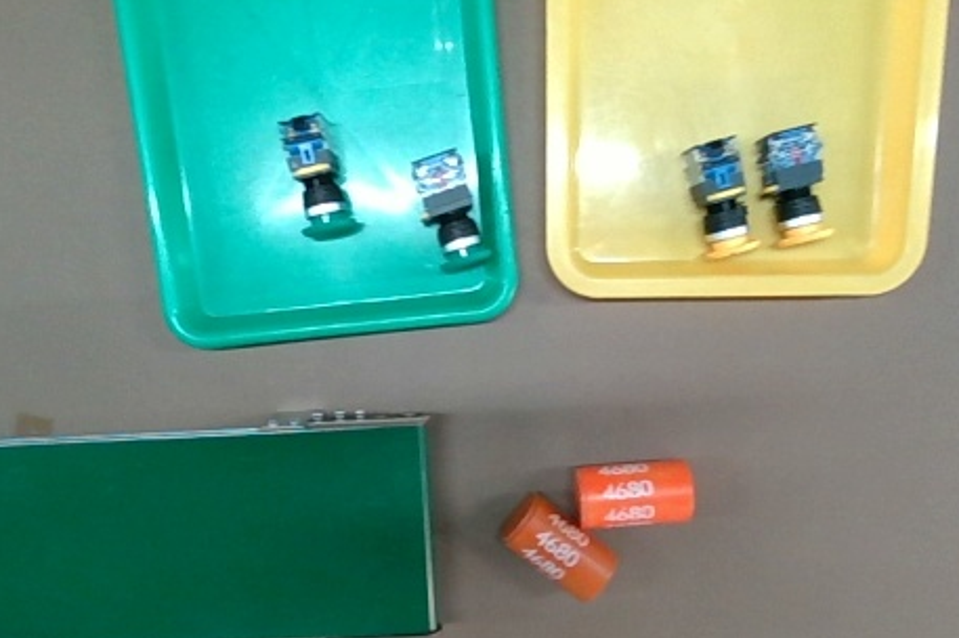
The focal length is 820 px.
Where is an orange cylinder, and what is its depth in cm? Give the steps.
Pixel: (538, 532)
Edge pixels: (514, 512), (604, 584)
Span in pixels = √((604 - 514)² + (584 - 512)²) = 115 px
Actual span ≈ 8.7 cm
Distance from the camera = focal length · actual span / span in pixels = 820 · 8.7 / 115 = 62.0 cm
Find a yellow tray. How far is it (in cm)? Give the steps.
Pixel: (701, 26)
Edge pixels: (548, 104), (939, 104)
Span in pixels = 939 - 548 = 391 px
Actual span ≈ 26.7 cm
Distance from the camera = focal length · actual span / span in pixels = 820 · 26.7 / 391 = 56.0 cm
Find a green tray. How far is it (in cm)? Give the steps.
Pixel: (259, 17)
Edge pixels: (137, 132), (500, 100)
Span in pixels = √((500 - 137)² + (132 - 100)²) = 364 px
Actual span ≈ 25.1 cm
Distance from the camera = focal length · actual span / span in pixels = 820 · 25.1 / 364 = 56.5 cm
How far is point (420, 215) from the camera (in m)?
0.566
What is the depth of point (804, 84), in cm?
56.8
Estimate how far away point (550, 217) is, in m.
0.563
